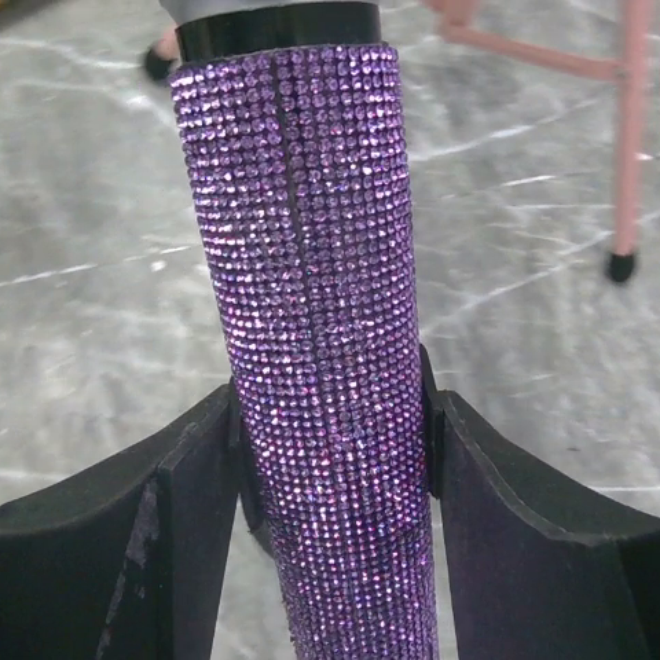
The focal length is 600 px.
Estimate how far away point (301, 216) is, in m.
0.104
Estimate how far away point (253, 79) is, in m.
0.097
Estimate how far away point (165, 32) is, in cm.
42.6
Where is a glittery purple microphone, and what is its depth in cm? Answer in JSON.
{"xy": [288, 76], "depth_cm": 9.8}
